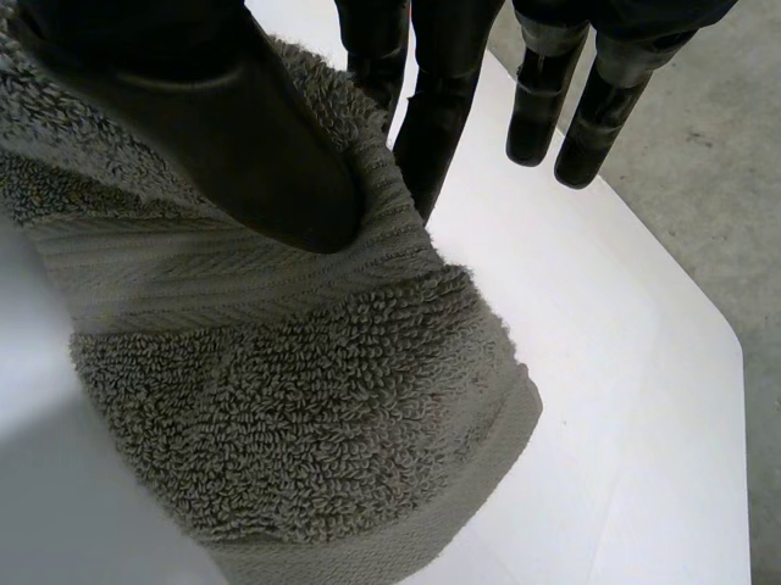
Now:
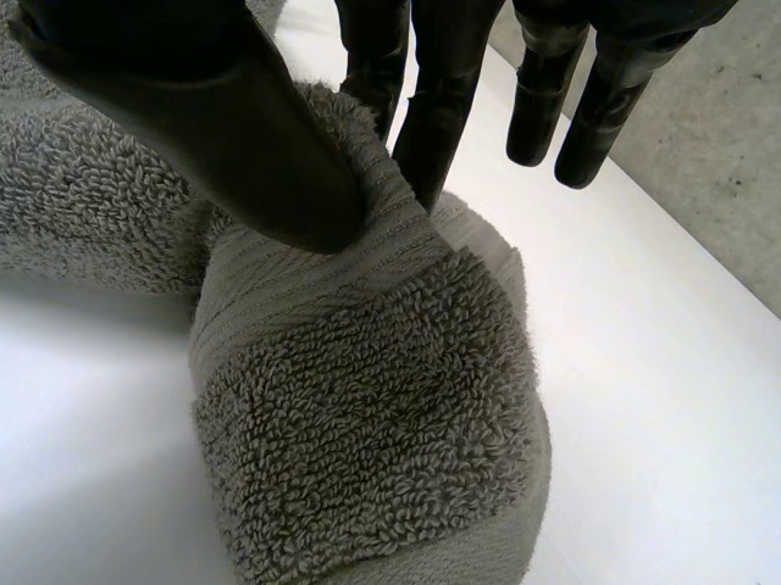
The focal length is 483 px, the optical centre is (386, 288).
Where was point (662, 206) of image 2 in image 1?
[499, 60]
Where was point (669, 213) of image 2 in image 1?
[505, 68]
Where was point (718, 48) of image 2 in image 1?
out of view
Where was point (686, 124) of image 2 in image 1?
out of view
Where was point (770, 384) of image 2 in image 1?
[561, 209]
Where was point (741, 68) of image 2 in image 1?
out of view
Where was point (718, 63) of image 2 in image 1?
out of view
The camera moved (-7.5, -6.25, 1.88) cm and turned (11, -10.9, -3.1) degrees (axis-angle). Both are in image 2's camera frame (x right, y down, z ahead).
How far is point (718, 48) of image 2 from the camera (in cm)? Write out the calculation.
Same point in image 1: out of view, so can't triangulate
Depth ≈ 55.8 cm
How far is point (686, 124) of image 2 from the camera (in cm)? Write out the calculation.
Same point in image 1: out of view, so can't triangulate
Depth ≈ 59.5 cm
